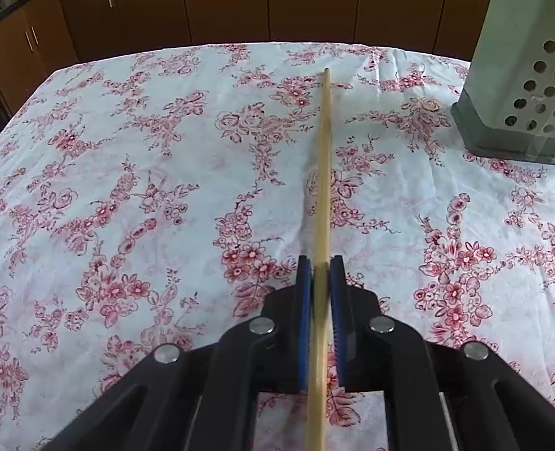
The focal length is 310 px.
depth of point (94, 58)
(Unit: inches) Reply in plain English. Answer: Looking through the camera, point (94, 58) is about 48.6in away.
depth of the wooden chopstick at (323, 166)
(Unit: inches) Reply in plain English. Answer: Relative to the camera, the wooden chopstick at (323, 166) sits at a depth of 6.1in.
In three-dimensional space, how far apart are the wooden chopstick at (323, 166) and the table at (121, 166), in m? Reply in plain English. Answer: The segment joining the wooden chopstick at (323, 166) and the table at (121, 166) has a length of 0.122m.
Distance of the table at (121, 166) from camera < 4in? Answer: no
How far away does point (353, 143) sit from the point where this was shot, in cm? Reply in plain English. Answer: From the viewpoint of this photo, point (353, 143) is 16.7cm away.
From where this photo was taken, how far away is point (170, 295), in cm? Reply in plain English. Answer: The camera sees point (170, 295) at a depth of 12.4cm.
